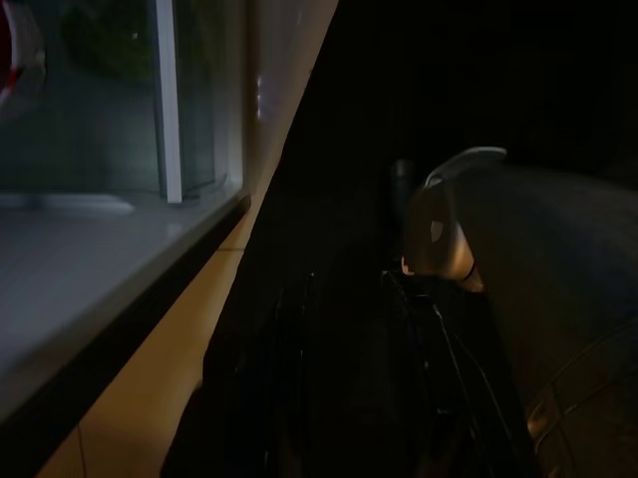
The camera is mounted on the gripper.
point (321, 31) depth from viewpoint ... 57.0 cm
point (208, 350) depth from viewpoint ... 67.9 cm
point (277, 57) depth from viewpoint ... 57.3 cm
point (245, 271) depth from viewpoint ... 64.1 cm
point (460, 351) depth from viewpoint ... 7.7 cm
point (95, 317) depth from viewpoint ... 14.3 cm
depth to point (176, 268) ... 21.3 cm
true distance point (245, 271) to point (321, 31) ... 37.2 cm
